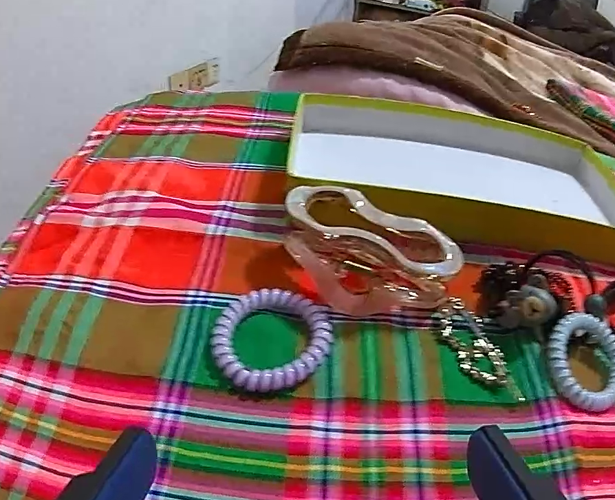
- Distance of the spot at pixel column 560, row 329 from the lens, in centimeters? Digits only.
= 18.1
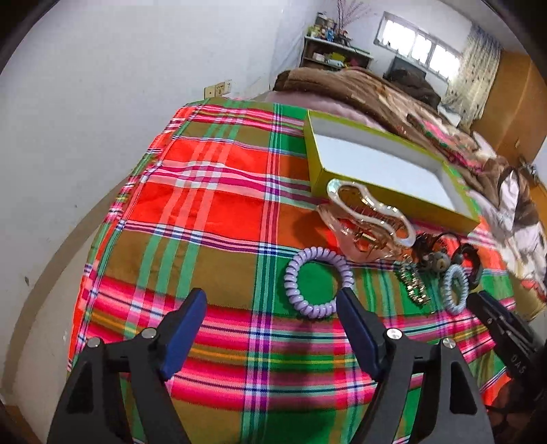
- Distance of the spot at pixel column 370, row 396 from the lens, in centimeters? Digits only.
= 9.9
